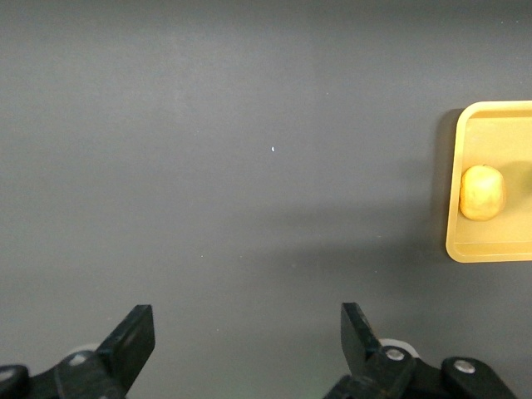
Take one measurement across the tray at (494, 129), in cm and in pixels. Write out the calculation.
True size ≈ 26.5 cm
Opposite edges: (489, 101), (489, 261)
Size in pixels = 261 - 101 = 160 px
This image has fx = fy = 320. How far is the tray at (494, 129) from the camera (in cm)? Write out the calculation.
Depth = focal length × true size / size in pixels = 320 × 26.5 / 160 = 53.0 cm
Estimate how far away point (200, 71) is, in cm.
49.7
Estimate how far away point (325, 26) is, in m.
0.488
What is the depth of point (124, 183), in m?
0.529
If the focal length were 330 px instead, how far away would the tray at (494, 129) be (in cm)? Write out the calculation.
Depth = focal length × true size / size in pixels = 330 × 26.5 / 160 = 54.7 cm
